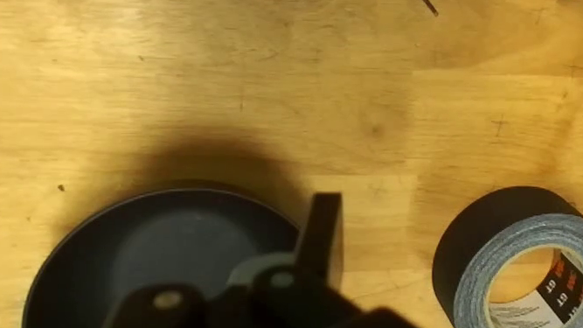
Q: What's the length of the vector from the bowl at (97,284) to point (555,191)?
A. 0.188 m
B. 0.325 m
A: B.
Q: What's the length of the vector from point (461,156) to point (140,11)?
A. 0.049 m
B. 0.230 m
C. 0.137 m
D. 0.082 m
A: B.
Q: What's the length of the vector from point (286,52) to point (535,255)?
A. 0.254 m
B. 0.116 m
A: A.
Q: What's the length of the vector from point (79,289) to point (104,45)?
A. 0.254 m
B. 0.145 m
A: B.
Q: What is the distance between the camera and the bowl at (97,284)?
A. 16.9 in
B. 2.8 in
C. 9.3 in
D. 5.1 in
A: A.
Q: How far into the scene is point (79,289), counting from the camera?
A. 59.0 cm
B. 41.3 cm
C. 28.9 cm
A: B.
